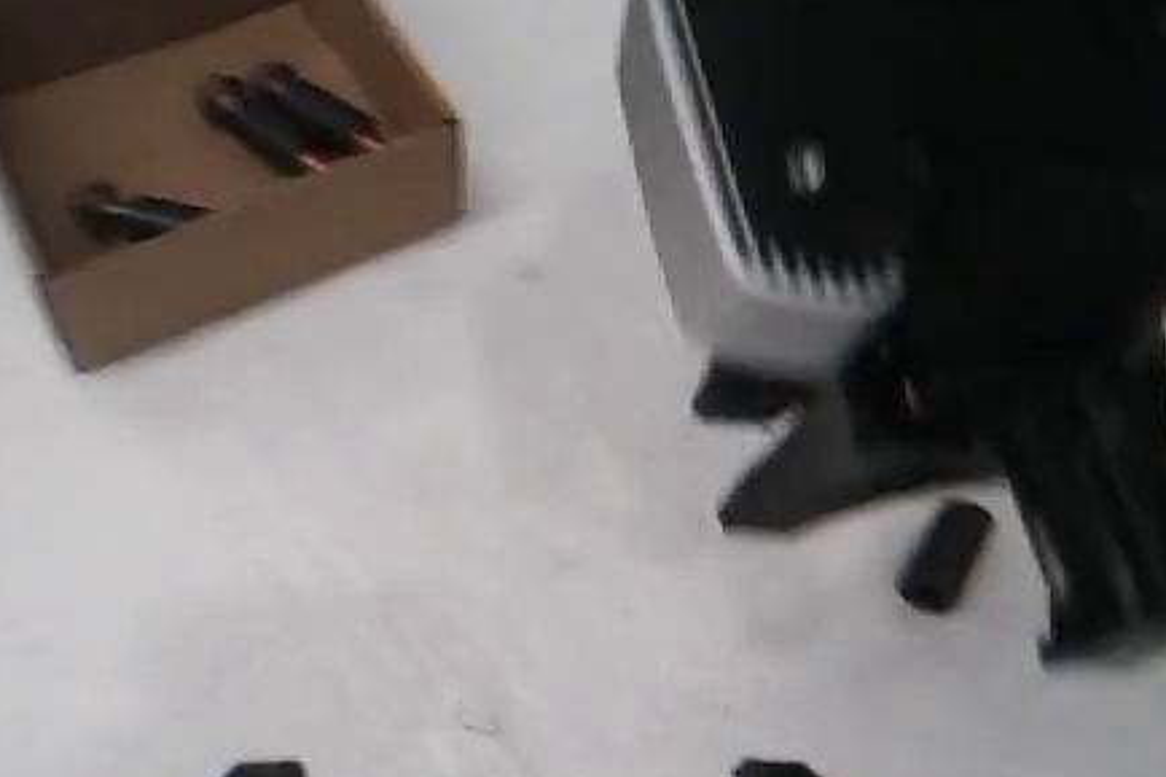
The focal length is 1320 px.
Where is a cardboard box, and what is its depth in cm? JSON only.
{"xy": [194, 125], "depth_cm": 52.9}
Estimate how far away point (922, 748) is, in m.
0.39
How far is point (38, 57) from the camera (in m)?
0.53
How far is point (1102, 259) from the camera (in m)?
0.18
